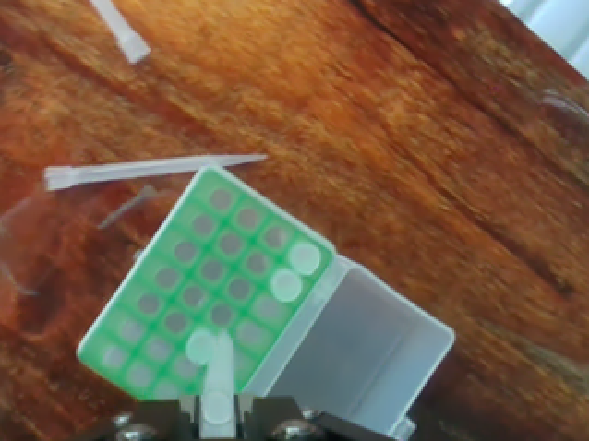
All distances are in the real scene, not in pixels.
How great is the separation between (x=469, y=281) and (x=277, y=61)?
203 millimetres

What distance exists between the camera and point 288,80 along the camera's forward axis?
1.873ft

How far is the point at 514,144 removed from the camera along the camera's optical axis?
1.938ft

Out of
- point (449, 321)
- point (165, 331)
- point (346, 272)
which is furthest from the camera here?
point (449, 321)

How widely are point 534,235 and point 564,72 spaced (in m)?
0.114

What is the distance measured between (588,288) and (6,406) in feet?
1.350

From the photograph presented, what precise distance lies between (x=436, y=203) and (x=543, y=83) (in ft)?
0.363

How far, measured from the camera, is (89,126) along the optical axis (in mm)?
559

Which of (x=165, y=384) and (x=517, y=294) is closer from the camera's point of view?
(x=165, y=384)

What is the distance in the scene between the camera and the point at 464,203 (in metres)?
0.590

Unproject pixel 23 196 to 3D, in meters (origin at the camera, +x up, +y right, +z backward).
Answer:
(0.016, -0.185, -0.559)

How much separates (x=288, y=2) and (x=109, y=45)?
4.96 inches

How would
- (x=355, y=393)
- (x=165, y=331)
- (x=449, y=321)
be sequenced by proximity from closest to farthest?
(x=165, y=331) → (x=355, y=393) → (x=449, y=321)

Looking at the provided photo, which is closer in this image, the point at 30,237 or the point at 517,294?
the point at 30,237

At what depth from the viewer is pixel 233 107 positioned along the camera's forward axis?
56.9 cm

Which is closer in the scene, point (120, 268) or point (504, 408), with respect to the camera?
point (120, 268)

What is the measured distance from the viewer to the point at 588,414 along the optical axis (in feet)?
2.010

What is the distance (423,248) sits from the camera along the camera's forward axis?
590mm

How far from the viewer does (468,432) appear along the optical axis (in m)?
0.606

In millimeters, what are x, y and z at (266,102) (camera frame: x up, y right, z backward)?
(81, -19, -571)

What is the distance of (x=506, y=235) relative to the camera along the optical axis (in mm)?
595

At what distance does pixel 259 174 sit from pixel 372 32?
12.5 cm

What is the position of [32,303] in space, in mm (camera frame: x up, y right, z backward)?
(-57, -180, -565)
